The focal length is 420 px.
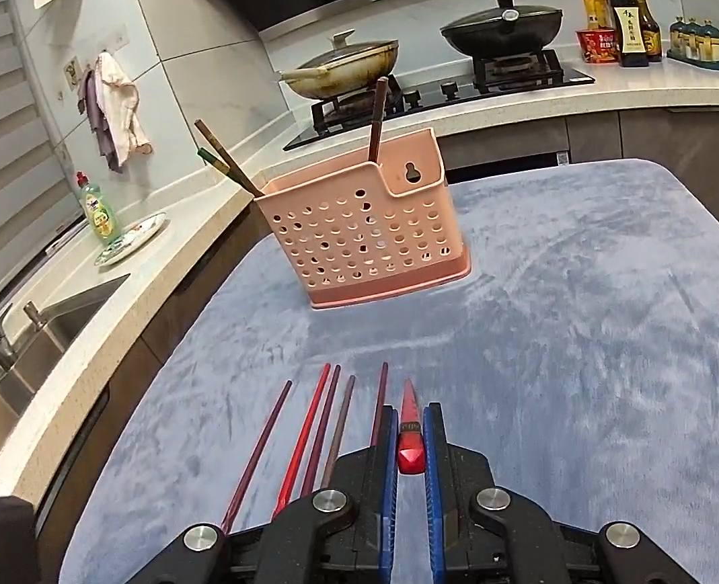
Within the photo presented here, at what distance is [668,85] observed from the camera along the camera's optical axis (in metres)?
0.620

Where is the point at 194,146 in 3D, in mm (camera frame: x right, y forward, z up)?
(-414, 929, 359)

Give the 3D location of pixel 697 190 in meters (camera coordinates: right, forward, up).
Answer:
(0.772, 0.713, 0.255)

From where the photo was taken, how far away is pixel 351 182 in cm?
37.4

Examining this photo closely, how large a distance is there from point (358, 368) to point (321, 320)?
10.2 cm

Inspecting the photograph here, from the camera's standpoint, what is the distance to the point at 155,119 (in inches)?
35.35

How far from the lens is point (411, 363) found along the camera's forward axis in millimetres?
347

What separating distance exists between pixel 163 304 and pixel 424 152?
1.529 feet

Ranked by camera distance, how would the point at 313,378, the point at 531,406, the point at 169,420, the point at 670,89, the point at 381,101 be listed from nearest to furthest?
the point at 531,406 < the point at 381,101 < the point at 313,378 < the point at 169,420 < the point at 670,89

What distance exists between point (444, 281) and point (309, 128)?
87.1 cm

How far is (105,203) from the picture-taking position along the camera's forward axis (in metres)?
0.980

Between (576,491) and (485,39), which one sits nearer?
(576,491)

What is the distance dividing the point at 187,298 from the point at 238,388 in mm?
323

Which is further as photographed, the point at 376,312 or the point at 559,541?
the point at 376,312

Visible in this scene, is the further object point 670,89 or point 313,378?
point 670,89

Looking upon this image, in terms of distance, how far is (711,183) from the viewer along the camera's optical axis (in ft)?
2.263

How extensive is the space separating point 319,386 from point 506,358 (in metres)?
0.166

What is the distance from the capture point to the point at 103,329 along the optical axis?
20.53 inches

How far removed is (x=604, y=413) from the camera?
0.762 feet

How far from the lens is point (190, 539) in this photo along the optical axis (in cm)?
6.0

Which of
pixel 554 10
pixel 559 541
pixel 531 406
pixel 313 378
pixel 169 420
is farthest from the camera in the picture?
pixel 554 10

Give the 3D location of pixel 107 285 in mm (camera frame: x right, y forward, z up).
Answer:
(-485, 694, 20)

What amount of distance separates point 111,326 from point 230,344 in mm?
196
